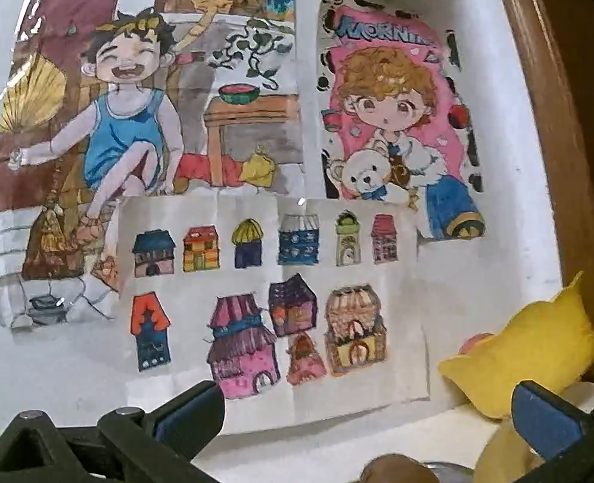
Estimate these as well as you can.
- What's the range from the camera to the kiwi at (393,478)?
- 0.267 m
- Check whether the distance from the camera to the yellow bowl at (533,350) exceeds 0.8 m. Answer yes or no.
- no
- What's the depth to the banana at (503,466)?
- 0.216 m
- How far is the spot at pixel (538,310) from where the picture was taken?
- 0.394 m
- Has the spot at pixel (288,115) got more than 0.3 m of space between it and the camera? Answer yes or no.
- yes
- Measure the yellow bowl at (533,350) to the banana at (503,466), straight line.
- 0.216 m
